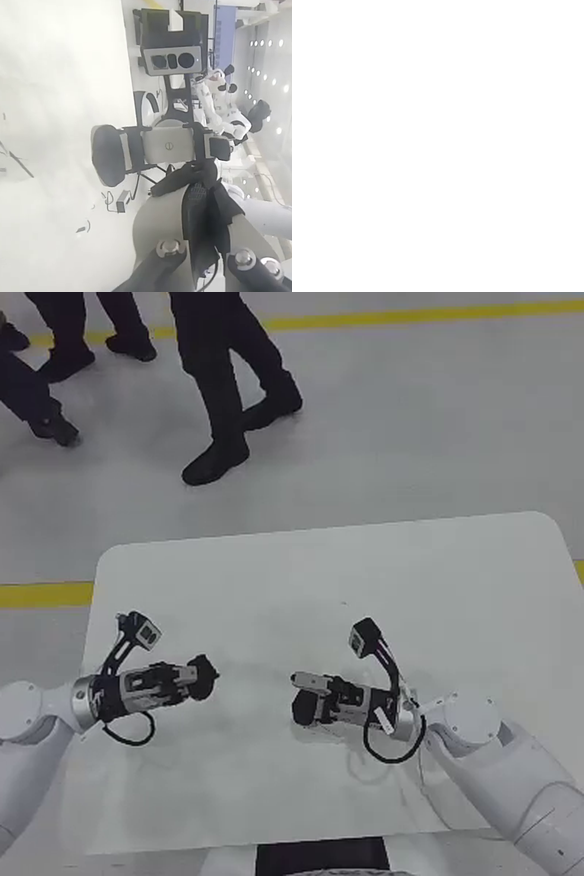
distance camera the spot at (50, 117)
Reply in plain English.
0.418 m.

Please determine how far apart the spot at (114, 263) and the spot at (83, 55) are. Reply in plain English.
About 2.285 m apart.

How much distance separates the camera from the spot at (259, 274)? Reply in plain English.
Looks like 0.071 m.

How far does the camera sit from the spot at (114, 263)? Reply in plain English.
It's roughly 2.408 m from the lens.

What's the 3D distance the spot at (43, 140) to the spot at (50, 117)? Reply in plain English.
I get 0.039 m.

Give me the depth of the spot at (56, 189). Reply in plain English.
0.416 m, roughly.

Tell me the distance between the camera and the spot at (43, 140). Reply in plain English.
I'd estimate 0.399 m.

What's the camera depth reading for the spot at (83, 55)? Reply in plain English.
Estimated at 0.529 m.

